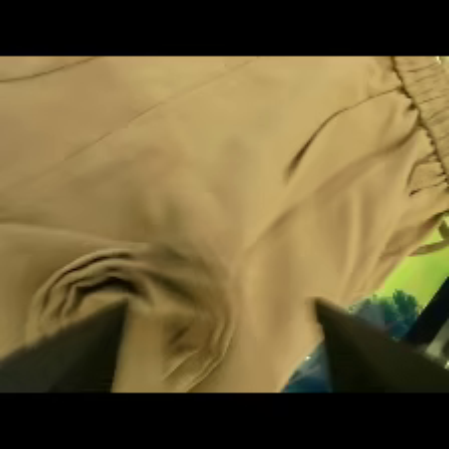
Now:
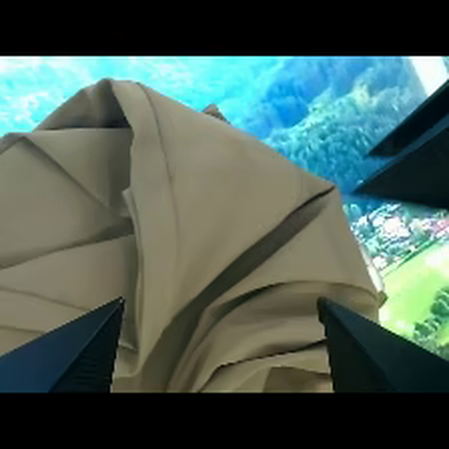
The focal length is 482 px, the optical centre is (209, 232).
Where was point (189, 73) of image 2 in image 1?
out of view
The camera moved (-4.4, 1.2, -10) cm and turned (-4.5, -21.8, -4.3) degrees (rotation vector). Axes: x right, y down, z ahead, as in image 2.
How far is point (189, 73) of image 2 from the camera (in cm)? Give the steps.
Same point in image 1: out of view, so can't triangulate
Estimated depth ≈ 35.5 cm
